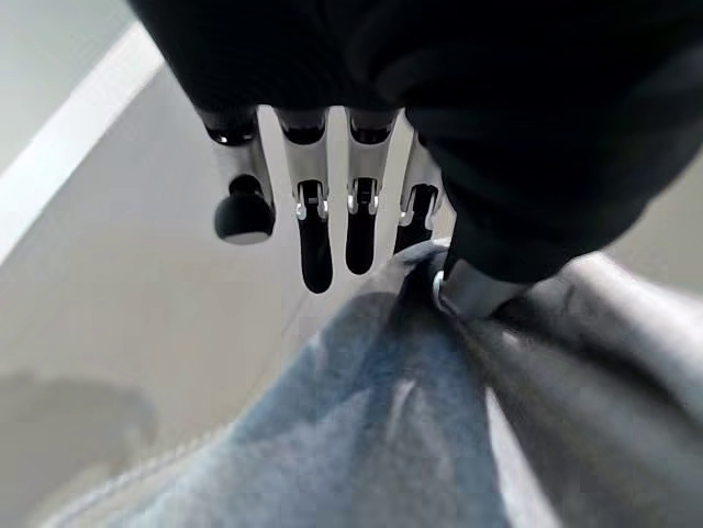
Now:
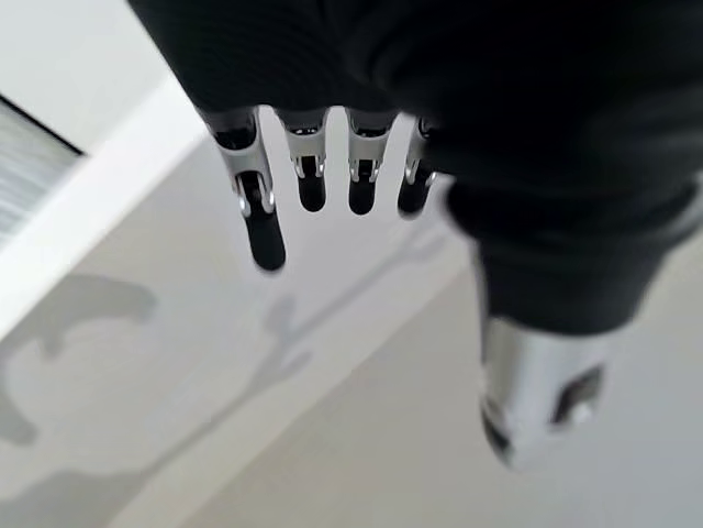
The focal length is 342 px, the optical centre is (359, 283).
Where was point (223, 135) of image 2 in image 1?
on the gripper
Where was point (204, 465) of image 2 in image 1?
out of view
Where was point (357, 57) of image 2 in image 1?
on the gripper
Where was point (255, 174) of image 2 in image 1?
on the gripper
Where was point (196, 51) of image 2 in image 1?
on the gripper
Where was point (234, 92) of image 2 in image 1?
on the gripper
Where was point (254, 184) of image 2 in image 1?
on the gripper
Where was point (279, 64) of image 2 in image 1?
on the gripper
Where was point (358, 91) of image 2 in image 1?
on the gripper
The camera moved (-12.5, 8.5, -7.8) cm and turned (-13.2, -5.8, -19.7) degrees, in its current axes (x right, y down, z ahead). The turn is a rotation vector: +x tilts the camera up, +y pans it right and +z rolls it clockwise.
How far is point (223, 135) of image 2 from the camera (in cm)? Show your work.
In image 1: it moves with the camera, so can't triangulate
Estimated depth ≈ 11.0 cm
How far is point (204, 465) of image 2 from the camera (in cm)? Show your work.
In image 1: out of view, so can't triangulate
Estimated depth ≈ 49.3 cm
